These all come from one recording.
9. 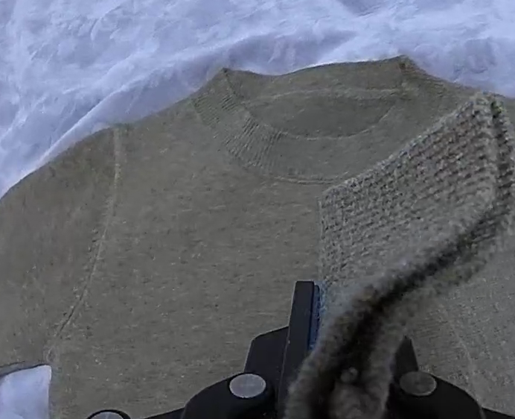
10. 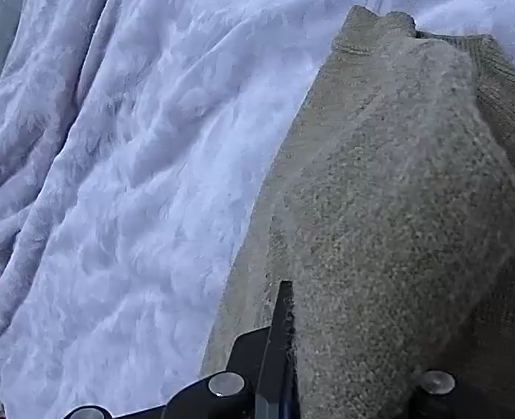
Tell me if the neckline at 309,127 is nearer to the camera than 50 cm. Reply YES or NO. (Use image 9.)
YES
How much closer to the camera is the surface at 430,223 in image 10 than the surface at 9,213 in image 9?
22.6 cm
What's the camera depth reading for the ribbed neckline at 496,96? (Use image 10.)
18.7 cm
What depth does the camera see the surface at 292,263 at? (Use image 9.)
26.7 cm
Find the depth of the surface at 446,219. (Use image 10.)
9.0 cm
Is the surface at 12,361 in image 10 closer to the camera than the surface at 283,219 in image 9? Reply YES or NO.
NO
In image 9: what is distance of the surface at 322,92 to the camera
28.6 cm
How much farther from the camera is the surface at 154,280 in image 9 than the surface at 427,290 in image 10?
19.7 cm
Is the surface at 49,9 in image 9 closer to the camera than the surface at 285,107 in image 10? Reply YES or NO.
NO
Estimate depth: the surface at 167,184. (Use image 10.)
42.2 cm
